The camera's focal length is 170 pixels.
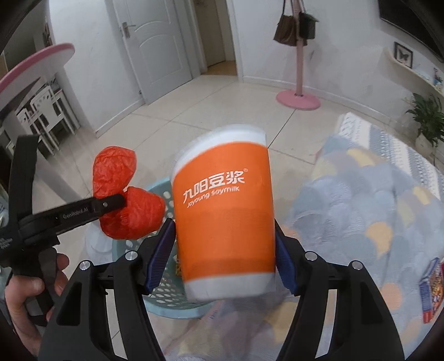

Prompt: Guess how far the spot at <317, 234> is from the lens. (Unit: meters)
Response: 0.160 m.

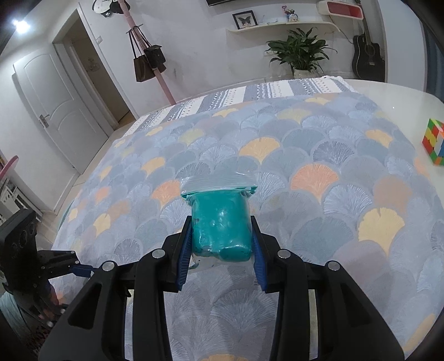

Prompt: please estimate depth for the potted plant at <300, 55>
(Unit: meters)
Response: 0.916 m.

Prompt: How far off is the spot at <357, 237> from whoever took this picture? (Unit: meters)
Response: 0.115 m.

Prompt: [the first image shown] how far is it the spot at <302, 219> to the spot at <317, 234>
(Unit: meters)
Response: 0.026 m.

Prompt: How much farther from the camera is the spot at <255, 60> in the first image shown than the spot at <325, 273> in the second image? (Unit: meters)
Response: 1.271 m.

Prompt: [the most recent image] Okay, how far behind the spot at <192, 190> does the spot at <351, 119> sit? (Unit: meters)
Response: 0.087 m.

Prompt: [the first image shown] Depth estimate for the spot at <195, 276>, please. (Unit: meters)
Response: 0.083 m.

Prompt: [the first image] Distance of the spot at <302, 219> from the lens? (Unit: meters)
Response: 0.177 m.

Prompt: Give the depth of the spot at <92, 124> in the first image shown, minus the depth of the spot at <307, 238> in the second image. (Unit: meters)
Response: 1.140 m.

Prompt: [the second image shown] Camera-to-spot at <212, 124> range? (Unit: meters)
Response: 0.324 m.

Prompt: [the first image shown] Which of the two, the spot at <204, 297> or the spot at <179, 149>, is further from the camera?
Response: The spot at <179, 149>.

